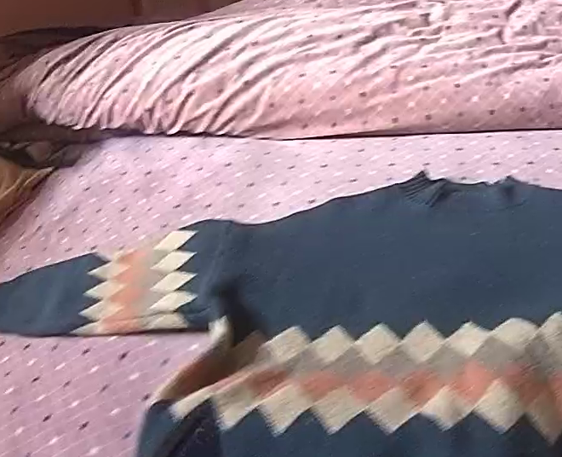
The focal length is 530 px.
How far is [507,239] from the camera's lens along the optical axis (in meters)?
0.561

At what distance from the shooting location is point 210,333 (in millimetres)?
558

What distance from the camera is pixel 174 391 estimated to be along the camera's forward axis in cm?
43.7

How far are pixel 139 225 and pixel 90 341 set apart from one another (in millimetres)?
236

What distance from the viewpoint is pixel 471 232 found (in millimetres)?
585

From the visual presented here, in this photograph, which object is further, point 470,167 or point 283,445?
point 470,167

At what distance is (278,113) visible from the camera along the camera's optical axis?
0.898 meters

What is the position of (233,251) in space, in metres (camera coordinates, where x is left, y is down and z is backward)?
(0.058, 0.026, -0.640)

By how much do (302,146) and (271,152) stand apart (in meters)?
0.054

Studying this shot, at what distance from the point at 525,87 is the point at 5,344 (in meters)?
0.869

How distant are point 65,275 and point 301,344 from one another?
15.11 inches

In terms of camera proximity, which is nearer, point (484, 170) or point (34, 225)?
point (484, 170)

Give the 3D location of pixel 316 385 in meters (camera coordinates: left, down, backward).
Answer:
(-0.026, 0.131, -0.430)

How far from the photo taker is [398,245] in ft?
1.947

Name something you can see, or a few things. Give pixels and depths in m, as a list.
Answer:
- small navy sweater [450, 407]: 0.376 m
- purple dotted bed [8, 424]: 0.488 m
- rumpled purple duvet [415, 66]: 0.846 m

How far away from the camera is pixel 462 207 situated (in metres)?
0.629

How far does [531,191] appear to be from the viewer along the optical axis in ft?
2.071

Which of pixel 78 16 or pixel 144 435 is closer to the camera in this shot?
pixel 144 435
